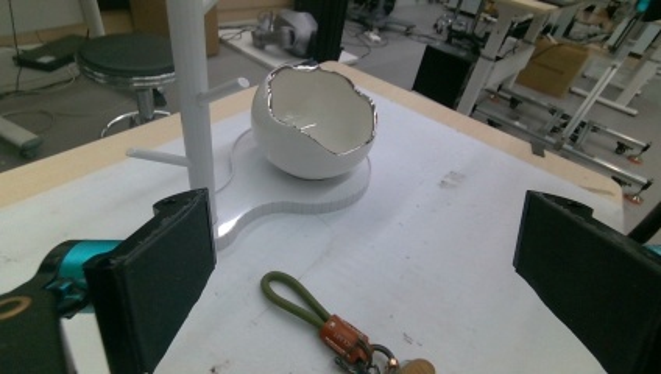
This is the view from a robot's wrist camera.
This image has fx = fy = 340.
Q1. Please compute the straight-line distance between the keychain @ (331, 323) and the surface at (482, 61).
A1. 197.9 centimetres.

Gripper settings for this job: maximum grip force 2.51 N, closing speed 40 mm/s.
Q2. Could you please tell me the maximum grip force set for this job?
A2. 2.51 N

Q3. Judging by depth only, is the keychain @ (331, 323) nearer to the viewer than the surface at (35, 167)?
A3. Yes.

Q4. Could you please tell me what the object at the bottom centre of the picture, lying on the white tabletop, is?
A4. It is a keychain with a green cord loop and a reddish-brown band.

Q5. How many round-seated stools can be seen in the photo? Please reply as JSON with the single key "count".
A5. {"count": 1}

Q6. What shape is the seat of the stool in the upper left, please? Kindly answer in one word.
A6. Round

